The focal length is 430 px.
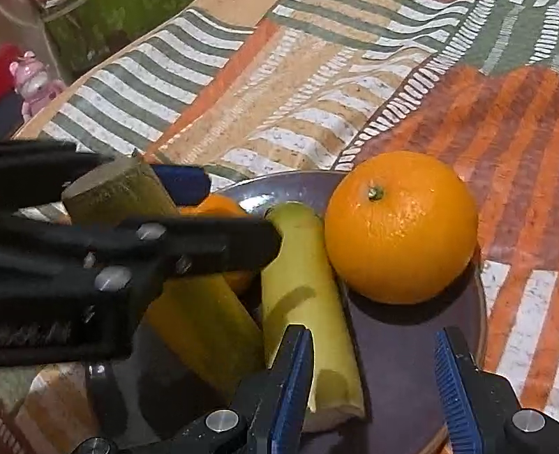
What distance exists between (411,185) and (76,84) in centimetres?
38.9

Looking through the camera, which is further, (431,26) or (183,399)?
(431,26)

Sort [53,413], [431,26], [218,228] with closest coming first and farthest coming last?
[218,228], [53,413], [431,26]

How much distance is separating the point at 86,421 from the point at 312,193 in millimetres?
179

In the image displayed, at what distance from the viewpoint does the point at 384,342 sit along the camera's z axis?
0.18 metres

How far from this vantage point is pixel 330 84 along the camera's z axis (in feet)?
1.15

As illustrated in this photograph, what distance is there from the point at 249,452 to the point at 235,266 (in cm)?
7.1

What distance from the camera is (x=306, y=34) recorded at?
395mm

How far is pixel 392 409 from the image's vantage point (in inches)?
6.04

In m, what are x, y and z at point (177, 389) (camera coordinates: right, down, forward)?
(-0.049, 0.073, 0.186)

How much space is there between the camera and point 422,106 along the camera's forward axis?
0.910 ft

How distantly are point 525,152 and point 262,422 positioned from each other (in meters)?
0.22

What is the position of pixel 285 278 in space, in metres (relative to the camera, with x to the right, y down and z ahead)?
(0.002, 0.022, 0.181)

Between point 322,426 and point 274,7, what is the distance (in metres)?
0.41

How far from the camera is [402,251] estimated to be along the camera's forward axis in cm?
15.7

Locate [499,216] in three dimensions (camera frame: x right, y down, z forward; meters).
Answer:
(0.110, -0.006, 0.197)

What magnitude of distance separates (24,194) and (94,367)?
0.323 feet

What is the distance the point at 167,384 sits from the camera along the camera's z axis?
0.623ft

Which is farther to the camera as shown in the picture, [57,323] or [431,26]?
[431,26]

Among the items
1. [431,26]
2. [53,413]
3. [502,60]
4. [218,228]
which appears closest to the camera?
[218,228]

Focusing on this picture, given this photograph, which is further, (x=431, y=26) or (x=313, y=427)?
(x=431, y=26)

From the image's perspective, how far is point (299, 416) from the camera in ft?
0.30

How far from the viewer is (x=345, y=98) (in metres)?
0.29
